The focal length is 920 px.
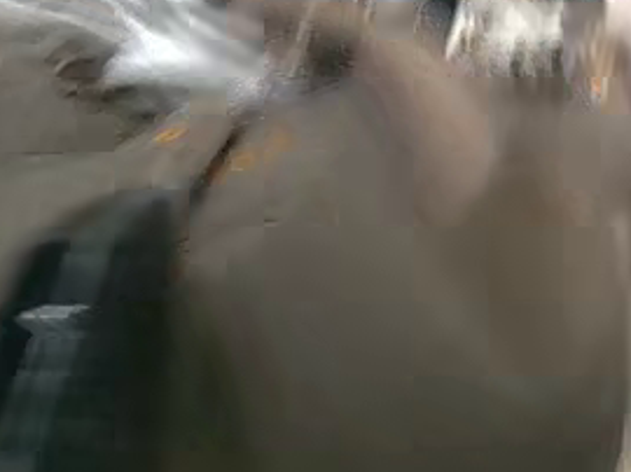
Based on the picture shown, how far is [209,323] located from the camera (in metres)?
0.096

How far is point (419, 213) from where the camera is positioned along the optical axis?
97mm

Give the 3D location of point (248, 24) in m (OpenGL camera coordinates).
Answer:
(-0.013, 0.040, -0.170)

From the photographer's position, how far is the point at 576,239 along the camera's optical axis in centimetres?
9.5

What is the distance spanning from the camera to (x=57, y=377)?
70 millimetres

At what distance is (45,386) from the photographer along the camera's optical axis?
0.069 m

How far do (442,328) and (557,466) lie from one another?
1.7 cm

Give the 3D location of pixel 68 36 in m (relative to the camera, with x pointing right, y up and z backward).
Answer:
(-0.044, 0.035, -0.160)

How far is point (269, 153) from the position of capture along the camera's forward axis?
0.114 m

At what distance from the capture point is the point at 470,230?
95 millimetres

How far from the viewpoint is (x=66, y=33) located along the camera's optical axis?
0.160 metres

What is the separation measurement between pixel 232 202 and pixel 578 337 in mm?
42

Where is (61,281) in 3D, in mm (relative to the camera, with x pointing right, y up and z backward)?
(-22, -4, -79)

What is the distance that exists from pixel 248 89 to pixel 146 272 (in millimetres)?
63

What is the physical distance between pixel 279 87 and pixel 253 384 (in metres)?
0.057

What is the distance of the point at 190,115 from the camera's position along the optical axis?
0.142 metres
